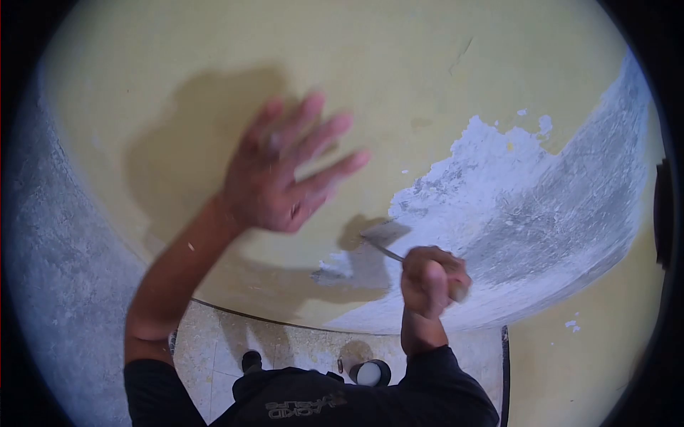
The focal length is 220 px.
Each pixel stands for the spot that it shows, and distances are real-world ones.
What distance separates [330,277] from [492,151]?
0.414m

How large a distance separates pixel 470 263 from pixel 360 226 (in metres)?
0.277

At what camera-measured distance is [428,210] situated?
276 mm

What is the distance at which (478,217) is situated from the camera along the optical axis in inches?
10.90

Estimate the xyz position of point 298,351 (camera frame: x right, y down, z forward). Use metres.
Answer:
(-0.255, 0.893, 1.197)

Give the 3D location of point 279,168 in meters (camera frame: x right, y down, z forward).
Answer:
(-0.047, -0.037, 0.169)

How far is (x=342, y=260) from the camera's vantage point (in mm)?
415

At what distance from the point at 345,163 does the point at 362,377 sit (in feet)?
4.364

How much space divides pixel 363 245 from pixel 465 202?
0.583 ft

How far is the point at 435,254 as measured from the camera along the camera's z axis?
0.695ft

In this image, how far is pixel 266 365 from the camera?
3.599ft

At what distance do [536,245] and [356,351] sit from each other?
1.350m

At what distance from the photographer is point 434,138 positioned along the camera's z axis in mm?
191

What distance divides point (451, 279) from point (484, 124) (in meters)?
0.158

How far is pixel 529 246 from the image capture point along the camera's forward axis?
1.104 feet

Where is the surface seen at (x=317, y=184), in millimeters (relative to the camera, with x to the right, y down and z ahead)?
(-16, -24, 174)

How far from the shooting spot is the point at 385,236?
1.101 feet

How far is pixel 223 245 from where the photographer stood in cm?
21.9
